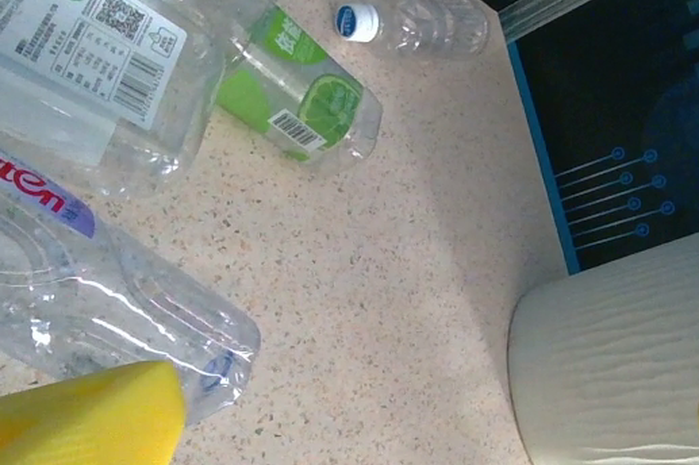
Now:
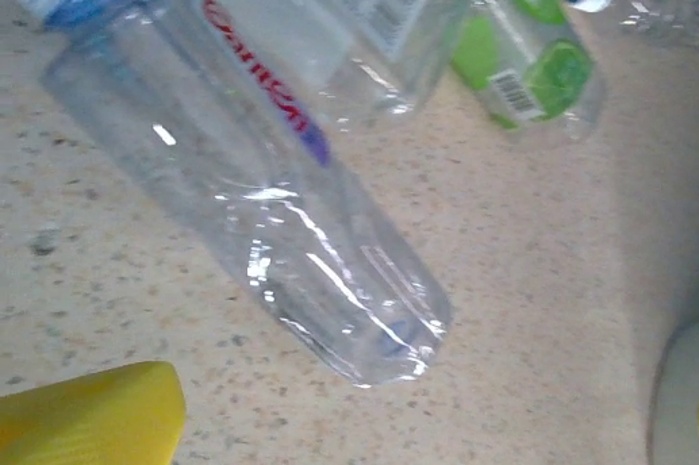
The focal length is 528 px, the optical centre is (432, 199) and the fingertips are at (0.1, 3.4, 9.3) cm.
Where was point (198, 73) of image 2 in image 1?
out of view
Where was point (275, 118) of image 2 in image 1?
[29, 205]
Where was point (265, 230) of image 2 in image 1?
[42, 308]
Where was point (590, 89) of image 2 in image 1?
[362, 112]
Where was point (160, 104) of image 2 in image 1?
out of view
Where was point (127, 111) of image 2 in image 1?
out of view
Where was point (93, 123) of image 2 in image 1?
out of view
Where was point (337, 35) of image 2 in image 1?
[83, 116]
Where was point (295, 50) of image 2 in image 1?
[51, 136]
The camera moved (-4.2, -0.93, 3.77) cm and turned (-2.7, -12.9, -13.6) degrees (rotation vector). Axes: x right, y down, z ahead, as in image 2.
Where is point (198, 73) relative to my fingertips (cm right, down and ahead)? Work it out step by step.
Match in image 1: out of view, so can't triangulate
Estimated depth ≈ 14.9 cm
Right of the camera = (x - centre x) · depth / focal length = (198 - 432) · 14.9 / 528 = -6.6 cm
Down from the camera = (y - centre y) · depth / focal length = (73 - 199) · 14.9 / 528 = -3.6 cm
Offset = (right, down, depth) - fingertips = (-6.6, -3.6, 14.9) - (0.1, 3.4, 9.3) = (-6.7, -7.0, 5.6) cm
Between the fingers? no
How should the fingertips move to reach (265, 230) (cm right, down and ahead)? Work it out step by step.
Match in image 1: (42, 308)
Lens distortion: too large to triangulate
Estimated depth ≈ 16.7 cm
Right of the camera = (x - centre x) · depth / focal length = (265 - 432) · 16.7 / 528 = -5.3 cm
Down from the camera = (y - centre y) · depth / focal length = (230 - 199) · 16.7 / 528 = 1.0 cm
Offset = (right, down, depth) - fingertips = (-5.3, 1.0, 16.7) - (0.1, 3.4, 9.3) = (-5.4, -2.4, 7.4) cm
Between the fingers? no
